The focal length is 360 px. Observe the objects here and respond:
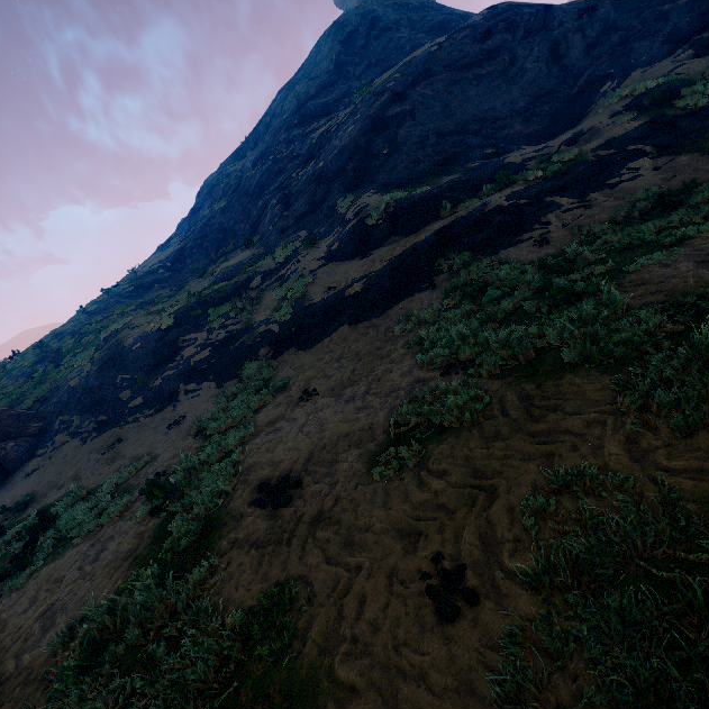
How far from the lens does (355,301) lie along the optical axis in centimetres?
1121

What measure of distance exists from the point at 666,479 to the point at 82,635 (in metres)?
6.02

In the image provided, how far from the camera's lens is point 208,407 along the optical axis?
11.1 meters

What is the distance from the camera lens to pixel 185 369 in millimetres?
13635

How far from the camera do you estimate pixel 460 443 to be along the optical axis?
4041mm

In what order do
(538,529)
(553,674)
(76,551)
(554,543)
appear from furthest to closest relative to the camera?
(76,551)
(538,529)
(554,543)
(553,674)

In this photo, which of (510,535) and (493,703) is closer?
(493,703)

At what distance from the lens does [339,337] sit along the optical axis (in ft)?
34.8

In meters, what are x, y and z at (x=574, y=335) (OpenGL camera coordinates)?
(2.87, 0.25, -4.72)

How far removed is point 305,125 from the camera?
28.7 meters

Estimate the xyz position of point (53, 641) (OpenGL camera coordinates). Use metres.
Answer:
(-3.65, -3.47, -4.33)

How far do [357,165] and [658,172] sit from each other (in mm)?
12032

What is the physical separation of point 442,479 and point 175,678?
280cm

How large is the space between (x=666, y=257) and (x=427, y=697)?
693 centimetres

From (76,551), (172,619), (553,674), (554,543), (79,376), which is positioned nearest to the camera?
(553,674)

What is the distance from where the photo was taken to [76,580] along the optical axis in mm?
5456

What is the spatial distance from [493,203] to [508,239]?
5.60 ft

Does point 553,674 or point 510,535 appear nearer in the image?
point 553,674

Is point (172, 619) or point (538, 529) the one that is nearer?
point (538, 529)

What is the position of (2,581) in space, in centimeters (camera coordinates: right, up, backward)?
(-631, -407, -641)

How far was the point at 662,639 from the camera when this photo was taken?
184 centimetres

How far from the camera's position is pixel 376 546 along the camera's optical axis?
3.28 m

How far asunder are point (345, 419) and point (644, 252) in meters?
6.07
